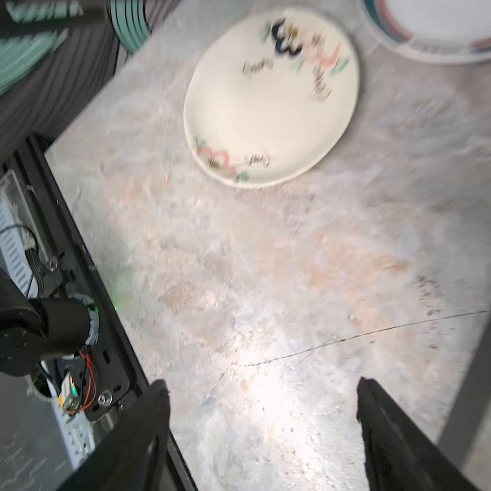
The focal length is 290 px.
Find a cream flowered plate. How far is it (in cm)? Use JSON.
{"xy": [274, 84], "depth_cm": 33.9}
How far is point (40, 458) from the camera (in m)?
0.35
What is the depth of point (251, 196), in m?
0.32
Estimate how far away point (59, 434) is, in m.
0.35
